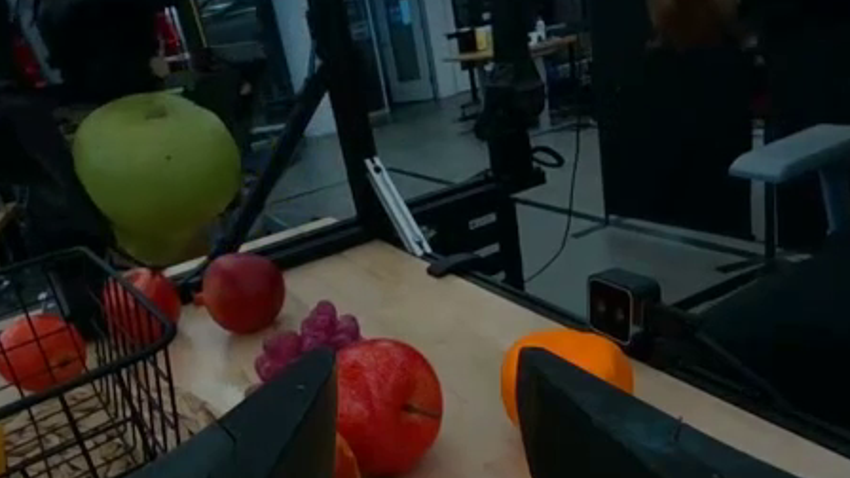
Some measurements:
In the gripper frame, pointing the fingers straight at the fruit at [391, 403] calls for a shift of 5mm to the left and 137mm down.
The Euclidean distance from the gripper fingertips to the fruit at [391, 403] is 254mm.
